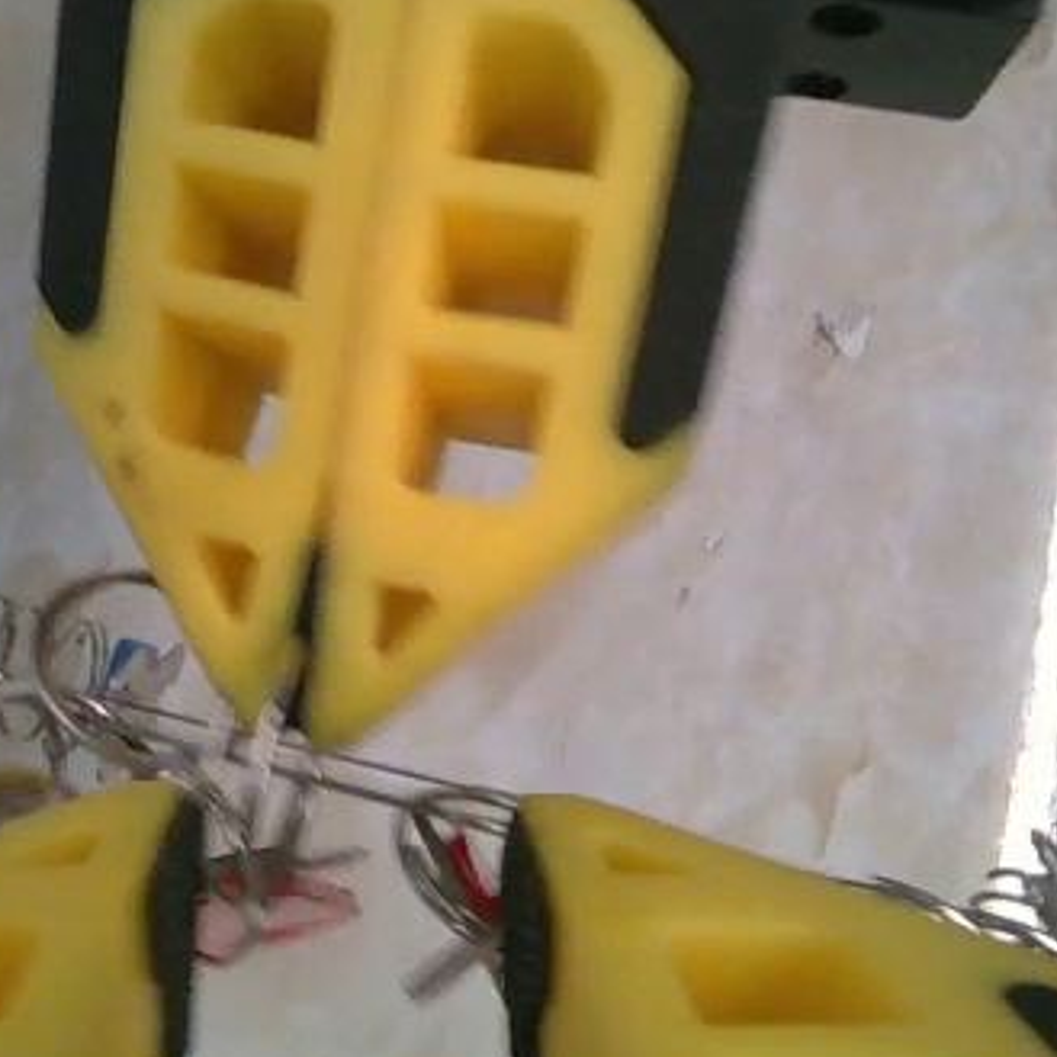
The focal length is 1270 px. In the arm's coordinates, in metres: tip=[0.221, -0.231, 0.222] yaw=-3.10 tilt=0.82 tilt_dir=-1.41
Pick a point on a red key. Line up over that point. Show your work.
Red key: at (281, 904)
Going straight down, the gripper lands at: (462, 864)
Offset right in the image: about -0.042 m
Offset up in the image: about -0.009 m
Image right, in the arm's axes = (cos(yaw), sin(yaw)) = (cos(-3.10), sin(-3.10)) = (-0.999, -0.042)
Image up, in the arm's axes = (-sin(yaw), cos(yaw)) = (0.042, -0.999)
Move = offset right * image right + offset up * image up = -0.042 * (-0.999, -0.042) + (-0.009) * (0.042, -0.999) = (0.042, 0.011) m
Target = tip + move = (0.221, -0.231) + (0.042, 0.011) = (0.263, -0.220) m
Distance to move = sqrt(0.042^2 + 0.011^2) = 0.043 m
Lined up before moving (within 0.02 m)? 0.043 >= 0.02, so no
